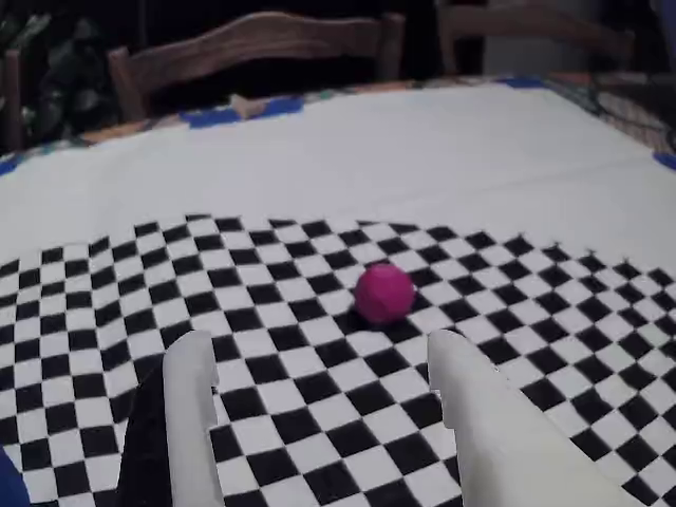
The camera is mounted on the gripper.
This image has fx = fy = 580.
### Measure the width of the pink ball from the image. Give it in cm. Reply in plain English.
Just about 3.3 centimetres.

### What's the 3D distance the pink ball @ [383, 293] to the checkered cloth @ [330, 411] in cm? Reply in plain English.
About 7.4 centimetres apart.

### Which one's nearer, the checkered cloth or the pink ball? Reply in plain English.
The checkered cloth, it seems.

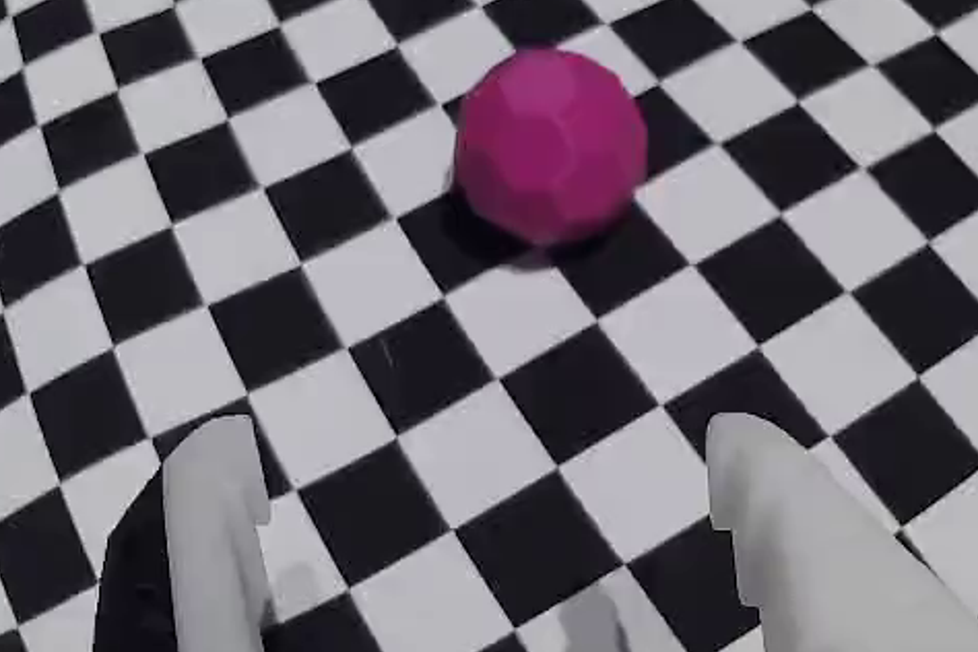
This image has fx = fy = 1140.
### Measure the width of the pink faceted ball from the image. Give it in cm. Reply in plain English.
Just about 3.2 centimetres.

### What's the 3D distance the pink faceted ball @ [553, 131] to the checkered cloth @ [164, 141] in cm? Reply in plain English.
About 9.1 centimetres apart.

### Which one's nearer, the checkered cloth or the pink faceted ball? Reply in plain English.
The pink faceted ball, it seems.

